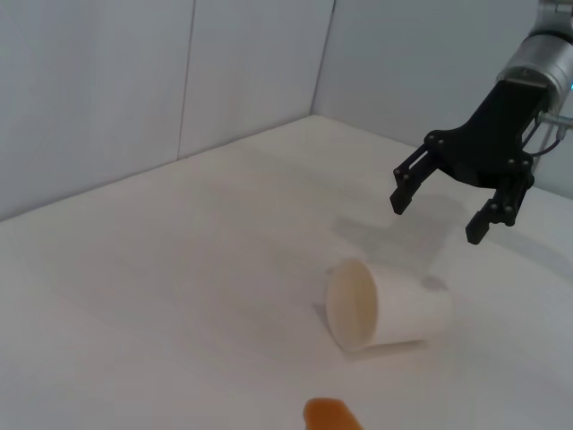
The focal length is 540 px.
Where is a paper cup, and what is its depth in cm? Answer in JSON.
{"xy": [379, 305], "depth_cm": 41.7}
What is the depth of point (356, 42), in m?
0.928
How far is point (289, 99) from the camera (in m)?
0.911
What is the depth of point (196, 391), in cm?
36.8
